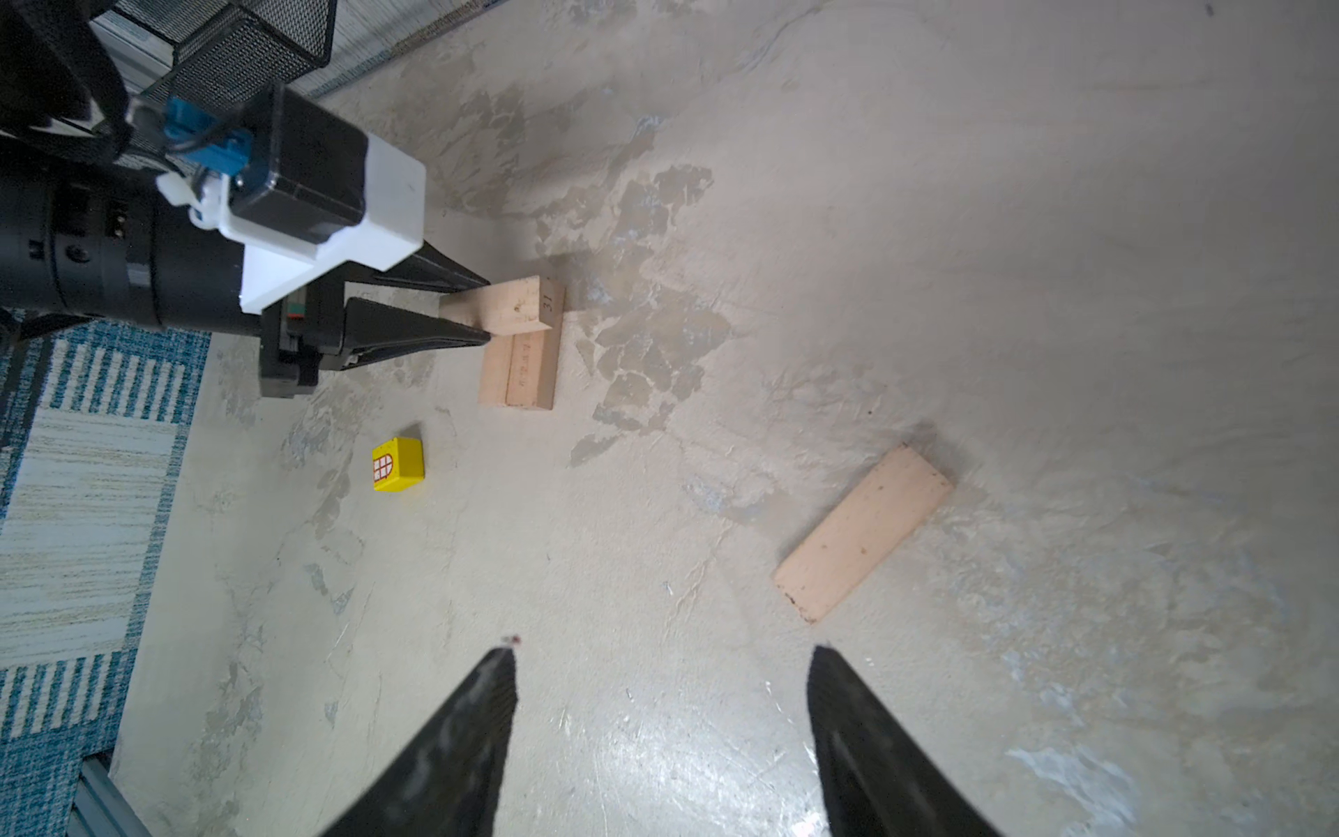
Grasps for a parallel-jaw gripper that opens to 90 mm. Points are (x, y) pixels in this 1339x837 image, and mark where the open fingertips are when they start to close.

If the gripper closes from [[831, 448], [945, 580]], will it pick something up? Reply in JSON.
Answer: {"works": true}

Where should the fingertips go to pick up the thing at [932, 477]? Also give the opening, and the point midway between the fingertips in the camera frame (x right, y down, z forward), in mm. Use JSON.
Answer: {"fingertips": [[817, 490], [907, 584]], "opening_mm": 47, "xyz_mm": [82, 47, 194]}

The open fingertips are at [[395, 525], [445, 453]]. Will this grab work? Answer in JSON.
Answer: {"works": false, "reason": "slips"}

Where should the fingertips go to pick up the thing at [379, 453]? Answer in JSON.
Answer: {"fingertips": [[383, 501], [430, 428]]}

